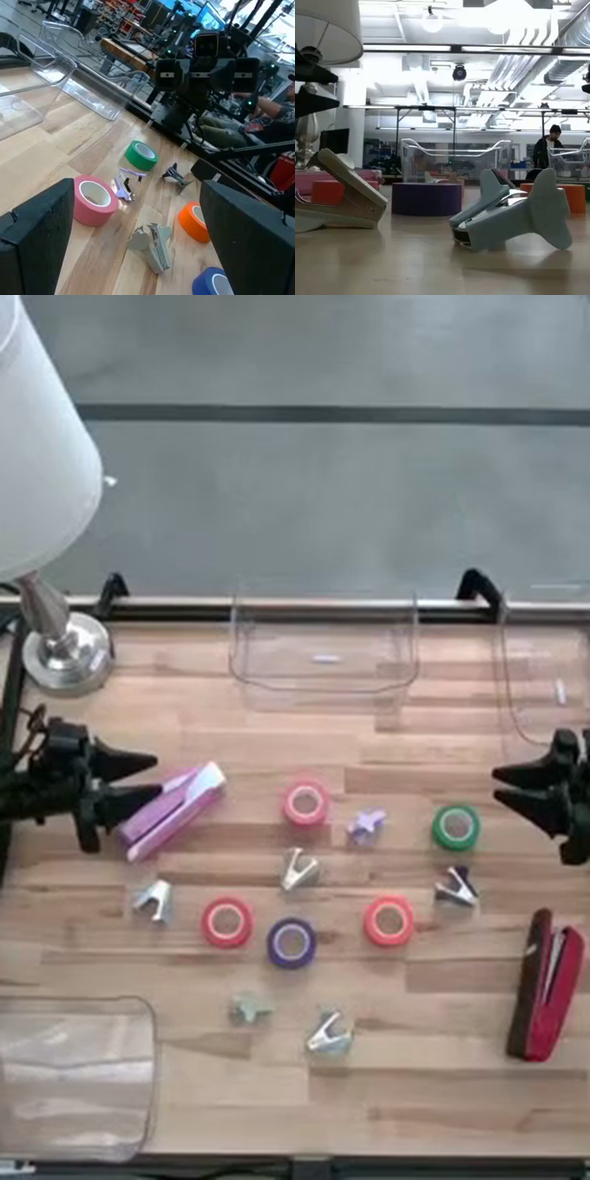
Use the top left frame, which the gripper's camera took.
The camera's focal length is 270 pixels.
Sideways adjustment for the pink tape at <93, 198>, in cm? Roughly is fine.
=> left by 4 cm
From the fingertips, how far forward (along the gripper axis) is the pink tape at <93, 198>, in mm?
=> 191 mm
